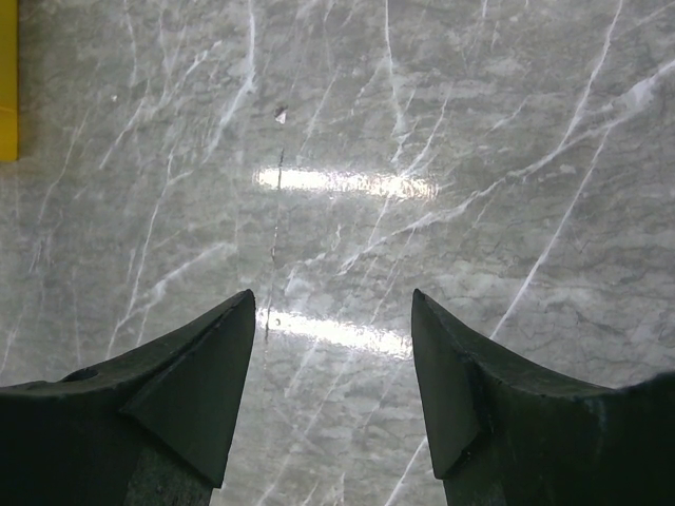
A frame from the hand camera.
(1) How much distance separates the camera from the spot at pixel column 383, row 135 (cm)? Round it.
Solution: Maybe 29 centimeters.
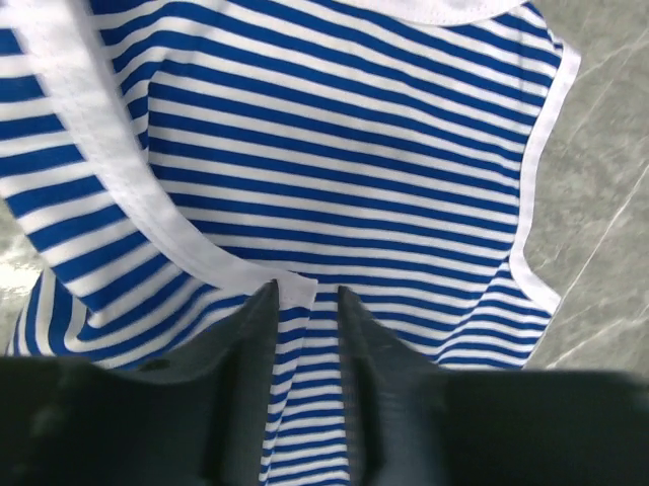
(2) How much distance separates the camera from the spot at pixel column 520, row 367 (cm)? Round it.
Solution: Maybe 26 centimeters.
